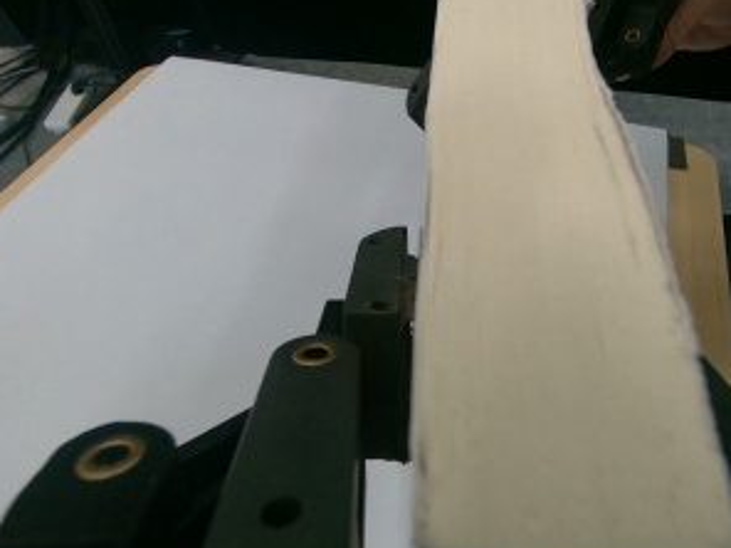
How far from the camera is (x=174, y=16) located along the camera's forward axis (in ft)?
5.97

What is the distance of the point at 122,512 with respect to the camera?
0.177 ft

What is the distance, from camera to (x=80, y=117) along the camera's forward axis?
1.72 metres

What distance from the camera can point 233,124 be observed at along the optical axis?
50.4 centimetres

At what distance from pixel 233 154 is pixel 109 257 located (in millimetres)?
133

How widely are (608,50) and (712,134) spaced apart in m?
1.61

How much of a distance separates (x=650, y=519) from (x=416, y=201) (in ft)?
1.25

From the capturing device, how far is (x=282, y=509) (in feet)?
0.17

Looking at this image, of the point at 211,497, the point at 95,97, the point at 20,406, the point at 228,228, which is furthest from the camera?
the point at 95,97

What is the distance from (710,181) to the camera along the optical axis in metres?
0.44

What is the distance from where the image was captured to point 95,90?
182.3cm

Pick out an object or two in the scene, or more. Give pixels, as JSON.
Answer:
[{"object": "cream page block", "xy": [554, 294]}]

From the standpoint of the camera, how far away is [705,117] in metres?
1.52

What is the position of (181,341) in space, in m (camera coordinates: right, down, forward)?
(-0.116, 0.044, 0.357)

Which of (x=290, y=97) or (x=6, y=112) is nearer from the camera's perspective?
(x=290, y=97)

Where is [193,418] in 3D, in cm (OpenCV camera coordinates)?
(-9.8, 8.3, 31.9)

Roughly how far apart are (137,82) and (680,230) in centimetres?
54.2

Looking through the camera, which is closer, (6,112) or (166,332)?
(166,332)
